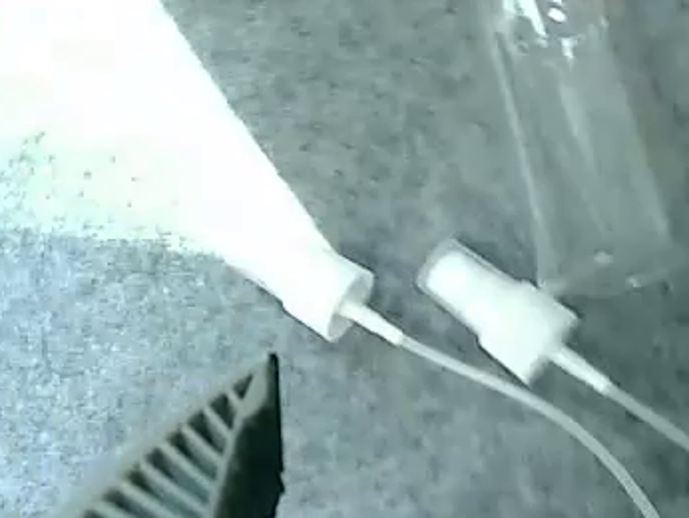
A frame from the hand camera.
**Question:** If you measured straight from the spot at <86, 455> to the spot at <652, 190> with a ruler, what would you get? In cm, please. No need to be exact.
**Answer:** 17cm

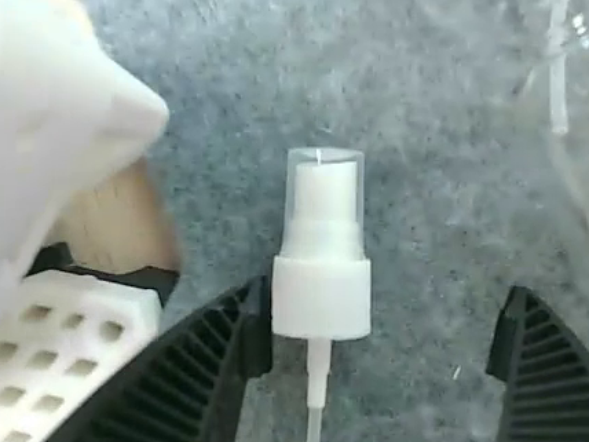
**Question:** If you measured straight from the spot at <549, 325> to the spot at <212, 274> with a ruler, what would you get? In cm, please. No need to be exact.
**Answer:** 8cm

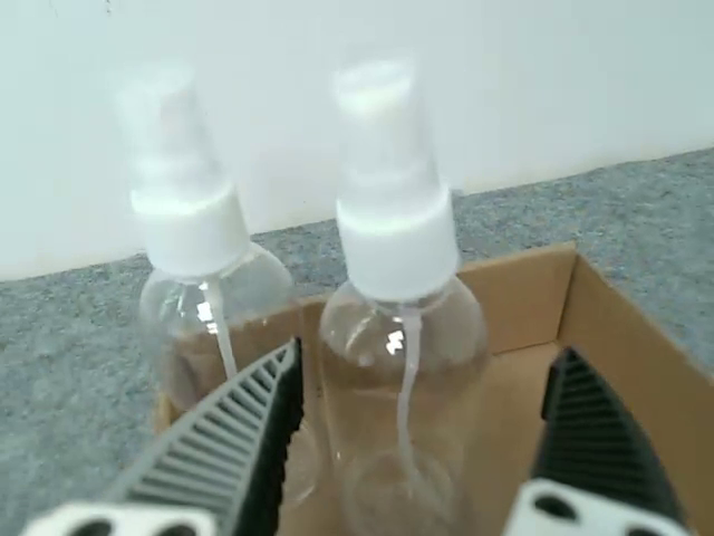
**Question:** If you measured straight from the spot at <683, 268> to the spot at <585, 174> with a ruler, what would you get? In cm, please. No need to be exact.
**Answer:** 14cm

